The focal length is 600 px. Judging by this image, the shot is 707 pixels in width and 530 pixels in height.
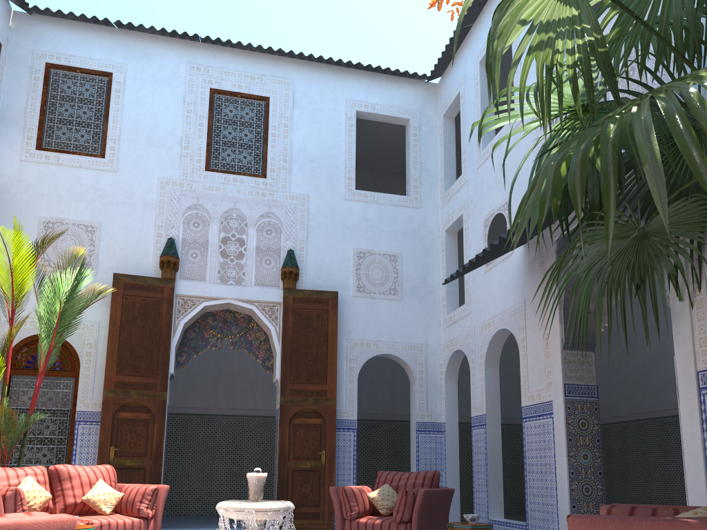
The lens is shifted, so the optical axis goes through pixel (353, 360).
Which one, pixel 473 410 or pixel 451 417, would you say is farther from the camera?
pixel 451 417

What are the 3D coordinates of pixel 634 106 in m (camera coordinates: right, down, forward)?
(0.85, -0.77, 1.84)

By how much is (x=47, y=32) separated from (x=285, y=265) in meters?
3.42

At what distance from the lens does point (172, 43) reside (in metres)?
6.54

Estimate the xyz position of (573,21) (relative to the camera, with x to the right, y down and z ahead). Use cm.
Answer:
(87, -135, 240)

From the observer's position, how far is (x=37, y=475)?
420 cm

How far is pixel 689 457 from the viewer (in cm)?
318

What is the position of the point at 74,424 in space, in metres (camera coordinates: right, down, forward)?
(-2.60, 0.60, 5.64)

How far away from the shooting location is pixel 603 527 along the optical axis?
1590mm

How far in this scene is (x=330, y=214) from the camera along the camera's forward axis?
261 inches

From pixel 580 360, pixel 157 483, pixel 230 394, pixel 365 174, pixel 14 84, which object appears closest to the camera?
pixel 580 360

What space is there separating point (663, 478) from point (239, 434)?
5.57m

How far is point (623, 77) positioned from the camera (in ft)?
9.30

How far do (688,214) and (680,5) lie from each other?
897mm

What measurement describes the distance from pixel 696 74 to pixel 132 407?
5147 millimetres

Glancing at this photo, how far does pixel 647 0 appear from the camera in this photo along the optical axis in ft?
8.36

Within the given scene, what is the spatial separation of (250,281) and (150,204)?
1279 millimetres

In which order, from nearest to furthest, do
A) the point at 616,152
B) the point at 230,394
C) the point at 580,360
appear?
the point at 616,152 → the point at 580,360 → the point at 230,394

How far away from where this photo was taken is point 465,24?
634 centimetres

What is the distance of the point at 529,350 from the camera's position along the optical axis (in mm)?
4852

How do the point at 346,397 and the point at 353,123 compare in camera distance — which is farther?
the point at 353,123

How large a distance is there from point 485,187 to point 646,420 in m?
4.31

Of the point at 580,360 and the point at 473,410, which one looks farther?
the point at 473,410
